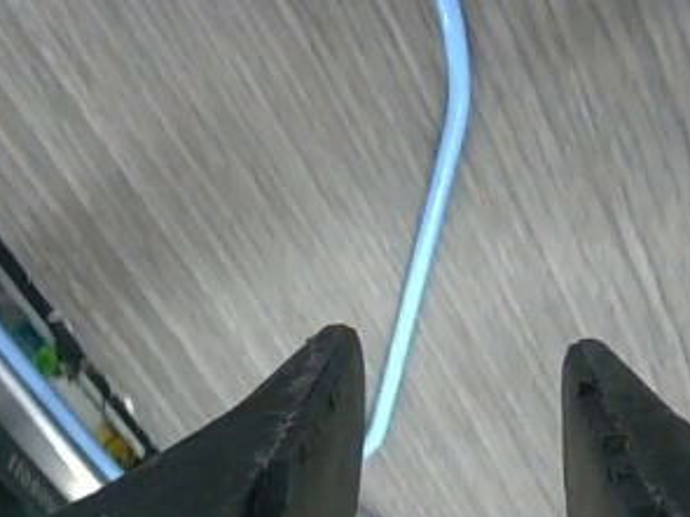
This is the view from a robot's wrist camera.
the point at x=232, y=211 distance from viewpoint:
7.9 inches
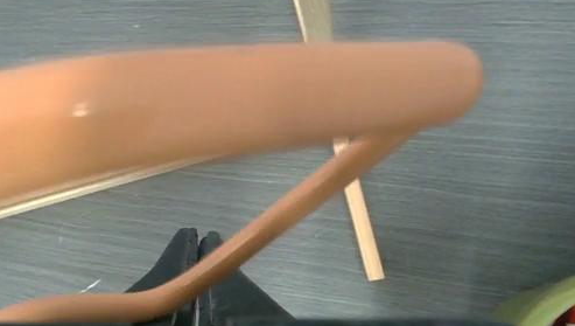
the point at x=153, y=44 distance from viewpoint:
19.0 inches
